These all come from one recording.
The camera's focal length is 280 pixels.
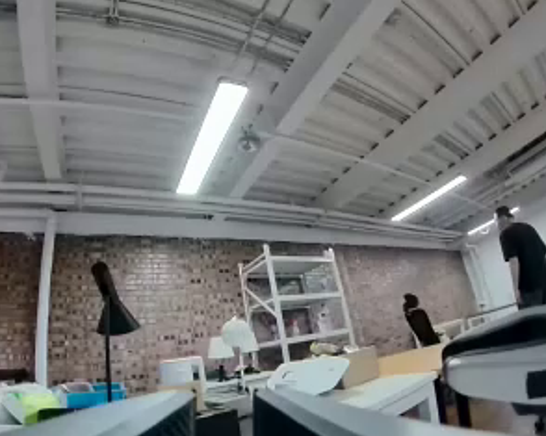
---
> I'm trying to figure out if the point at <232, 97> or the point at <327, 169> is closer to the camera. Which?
The closer one is the point at <232, 97>.
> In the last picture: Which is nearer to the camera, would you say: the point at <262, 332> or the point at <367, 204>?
I'd say the point at <262, 332>.
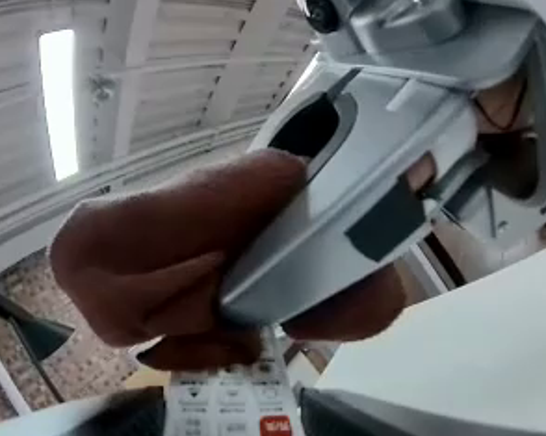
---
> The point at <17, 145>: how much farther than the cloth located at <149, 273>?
About 1.68 m further away.
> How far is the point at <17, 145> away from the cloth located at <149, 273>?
Somewhere around 2.74 m.
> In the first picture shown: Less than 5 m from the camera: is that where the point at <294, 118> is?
yes
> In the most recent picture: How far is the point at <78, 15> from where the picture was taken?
Maybe 1.47 m.
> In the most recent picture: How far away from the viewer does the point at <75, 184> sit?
Roughly 2.24 m.
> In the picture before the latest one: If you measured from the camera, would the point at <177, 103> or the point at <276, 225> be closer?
That would be the point at <177, 103>.
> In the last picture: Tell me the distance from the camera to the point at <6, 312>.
0.38 m, roughly.
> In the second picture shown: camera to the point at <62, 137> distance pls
It's roughly 1.51 m from the lens.
